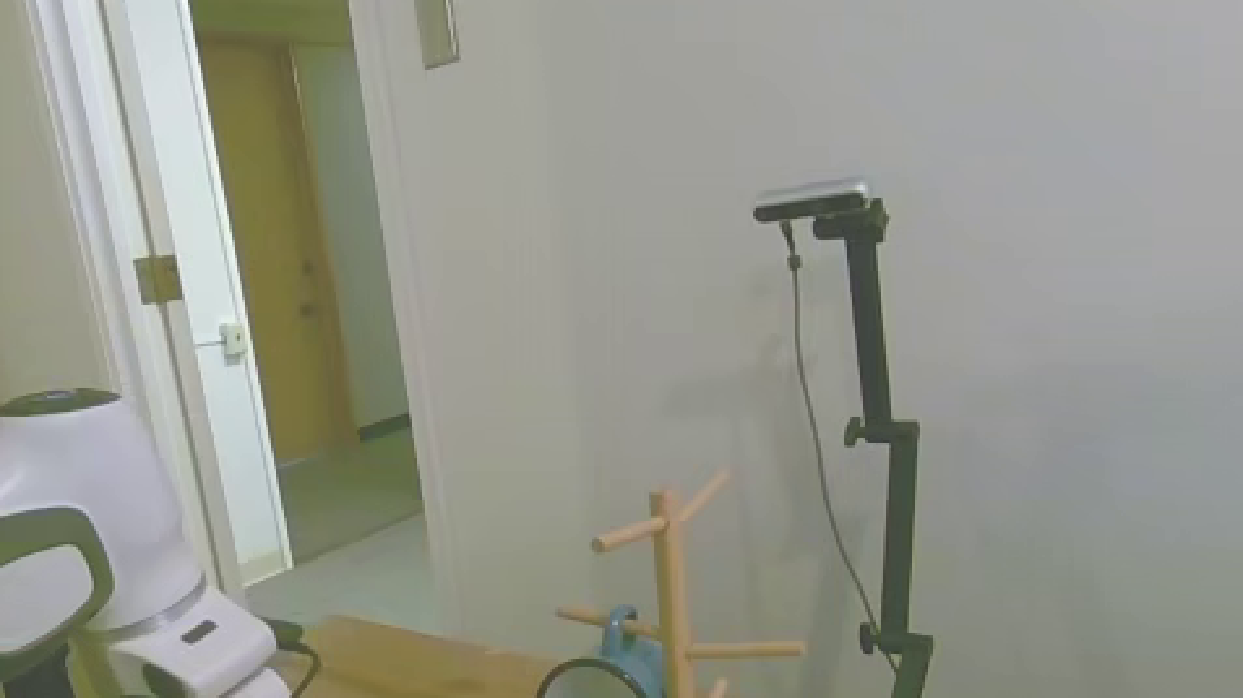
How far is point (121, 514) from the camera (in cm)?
57.4
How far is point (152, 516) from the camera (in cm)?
58.9
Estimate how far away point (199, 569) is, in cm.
63.2
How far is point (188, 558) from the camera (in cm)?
62.4
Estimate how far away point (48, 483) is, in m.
0.547
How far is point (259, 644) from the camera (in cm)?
60.6
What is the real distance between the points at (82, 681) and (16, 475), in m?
0.210
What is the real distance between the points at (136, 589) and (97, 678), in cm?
6.8
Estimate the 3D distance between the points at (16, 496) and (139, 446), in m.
0.073
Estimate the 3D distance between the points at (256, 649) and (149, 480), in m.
0.116
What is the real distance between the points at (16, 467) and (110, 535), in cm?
6.1
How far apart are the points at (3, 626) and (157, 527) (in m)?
0.104
